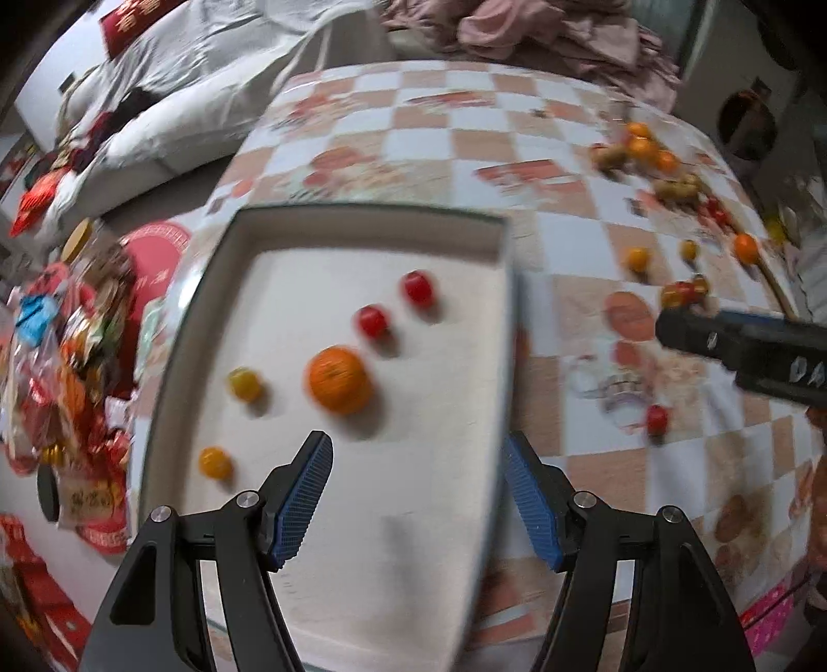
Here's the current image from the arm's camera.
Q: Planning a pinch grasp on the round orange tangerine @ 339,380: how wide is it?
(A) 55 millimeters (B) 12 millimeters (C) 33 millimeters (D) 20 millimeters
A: (C) 33 millimeters
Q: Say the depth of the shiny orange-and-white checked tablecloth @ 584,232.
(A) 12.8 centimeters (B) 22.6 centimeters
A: (B) 22.6 centimeters
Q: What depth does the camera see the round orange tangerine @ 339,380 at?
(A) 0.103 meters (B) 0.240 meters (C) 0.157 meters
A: (C) 0.157 meters
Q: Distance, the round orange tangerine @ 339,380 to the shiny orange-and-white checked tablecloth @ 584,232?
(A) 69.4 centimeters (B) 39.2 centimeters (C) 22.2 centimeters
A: (C) 22.2 centimeters
